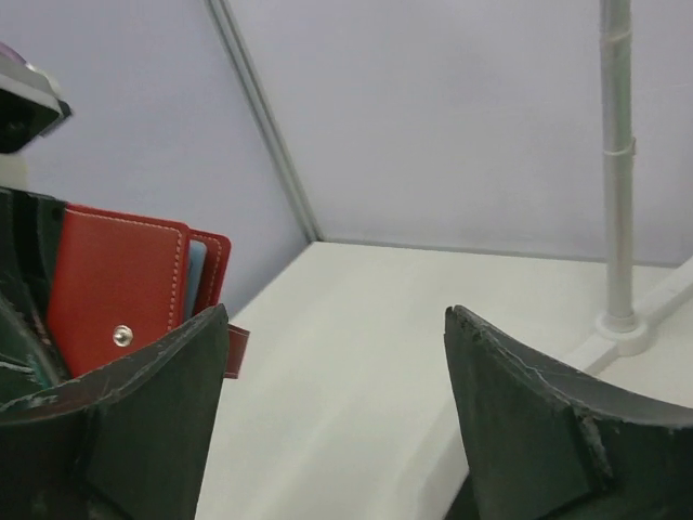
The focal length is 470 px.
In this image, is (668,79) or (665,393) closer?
(665,393)

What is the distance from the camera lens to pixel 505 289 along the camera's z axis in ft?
2.324

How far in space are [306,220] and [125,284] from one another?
85.7 cm

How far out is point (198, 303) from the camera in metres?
0.204

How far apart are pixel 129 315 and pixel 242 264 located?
757 mm

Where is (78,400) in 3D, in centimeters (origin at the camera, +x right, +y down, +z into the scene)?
(-4.4, 2.3, 7.5)

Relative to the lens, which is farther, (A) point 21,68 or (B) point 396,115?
(B) point 396,115

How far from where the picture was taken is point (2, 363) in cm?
20.8

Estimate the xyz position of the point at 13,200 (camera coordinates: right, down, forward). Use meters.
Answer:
(-0.159, -0.028, 0.220)

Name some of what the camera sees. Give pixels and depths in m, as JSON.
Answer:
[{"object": "card holder", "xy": [116, 293], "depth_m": 0.193}]

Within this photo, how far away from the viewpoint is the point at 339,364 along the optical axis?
2.255 ft

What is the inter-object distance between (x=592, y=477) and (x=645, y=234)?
71.4 centimetres

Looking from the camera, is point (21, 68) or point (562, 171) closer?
point (21, 68)

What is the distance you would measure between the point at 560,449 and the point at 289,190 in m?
0.958

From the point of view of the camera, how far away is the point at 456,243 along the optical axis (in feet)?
2.840

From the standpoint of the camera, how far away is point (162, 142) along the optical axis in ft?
2.575

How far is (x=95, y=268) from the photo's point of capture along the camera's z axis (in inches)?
7.72

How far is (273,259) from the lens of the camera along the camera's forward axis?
3.289 ft
